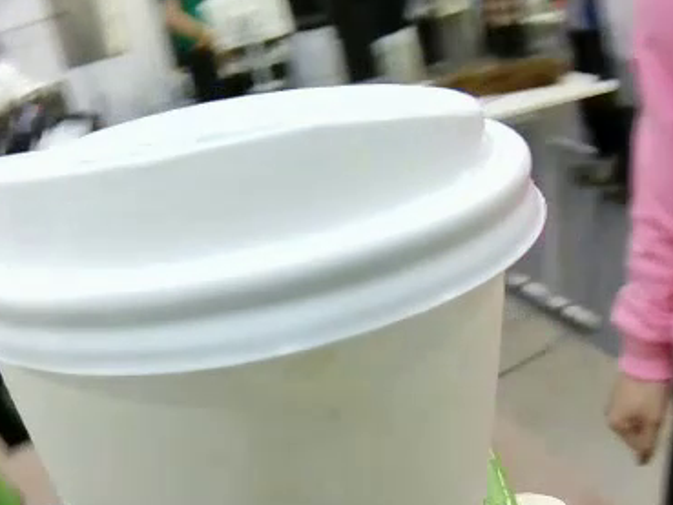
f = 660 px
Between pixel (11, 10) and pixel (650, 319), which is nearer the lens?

pixel (650, 319)

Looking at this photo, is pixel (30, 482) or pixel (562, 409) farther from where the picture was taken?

pixel (562, 409)

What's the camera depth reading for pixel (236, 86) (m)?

4.84

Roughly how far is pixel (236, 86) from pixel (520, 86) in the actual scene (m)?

3.04

